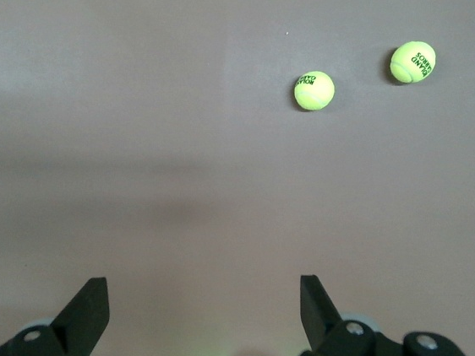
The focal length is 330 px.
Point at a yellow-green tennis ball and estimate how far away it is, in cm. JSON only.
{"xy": [414, 59], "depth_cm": 53.3}
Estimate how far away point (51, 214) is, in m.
0.68
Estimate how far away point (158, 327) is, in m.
0.70
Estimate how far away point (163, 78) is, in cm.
62.1
